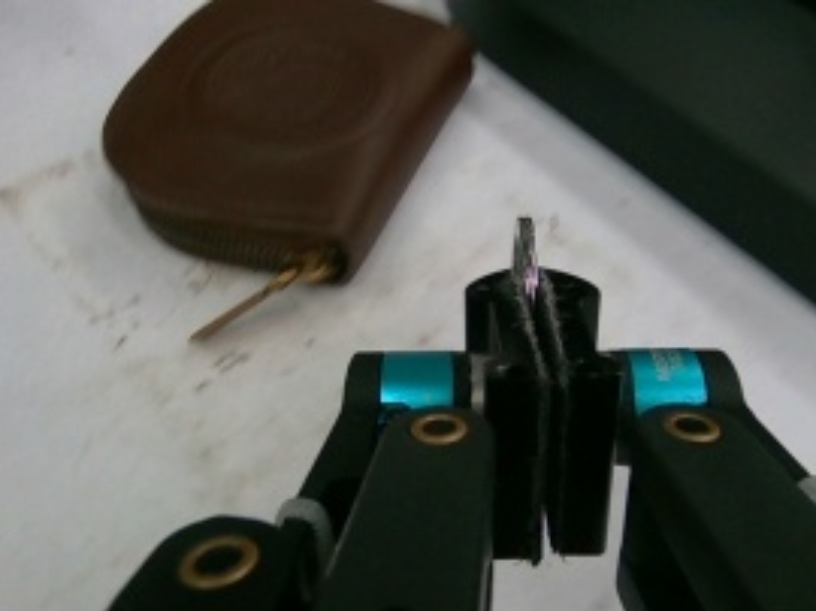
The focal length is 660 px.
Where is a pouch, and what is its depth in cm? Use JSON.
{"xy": [288, 128], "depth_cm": 18.4}
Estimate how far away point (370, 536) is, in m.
0.061
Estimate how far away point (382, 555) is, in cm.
5.8
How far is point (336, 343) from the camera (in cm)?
17.8
